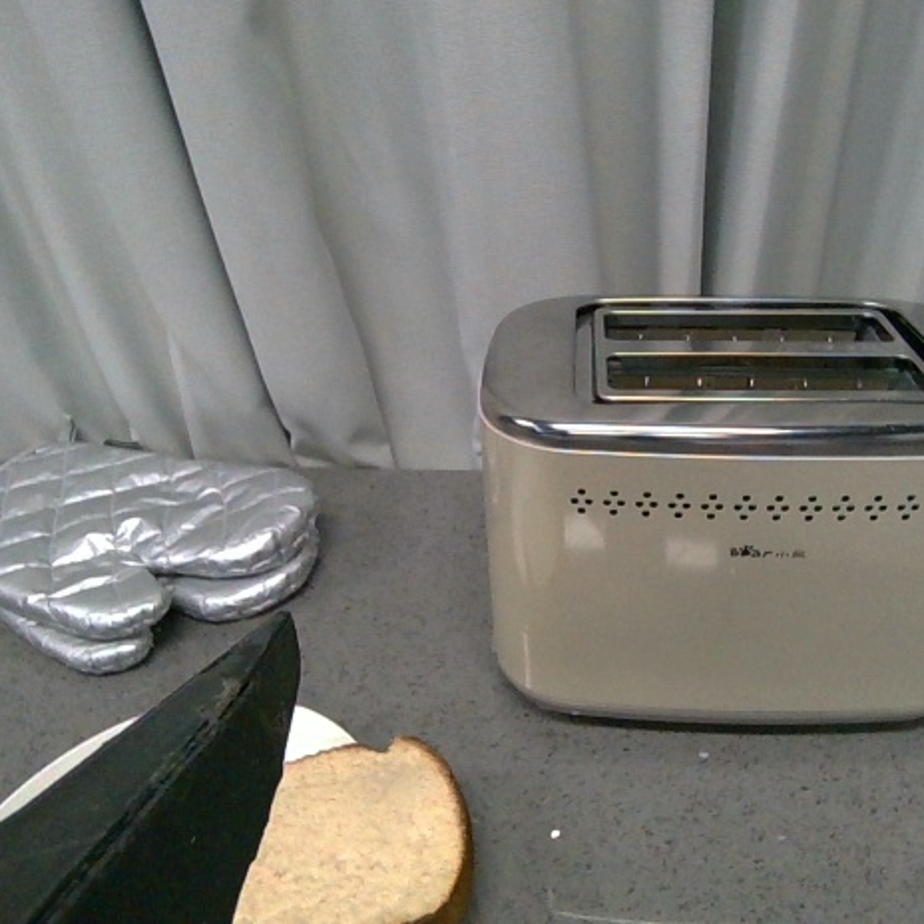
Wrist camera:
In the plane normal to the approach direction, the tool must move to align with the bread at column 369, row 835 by 82 mm to the left and 233 mm down.
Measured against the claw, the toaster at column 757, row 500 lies right.
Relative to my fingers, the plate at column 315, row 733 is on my left.
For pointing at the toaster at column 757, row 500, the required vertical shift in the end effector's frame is down.
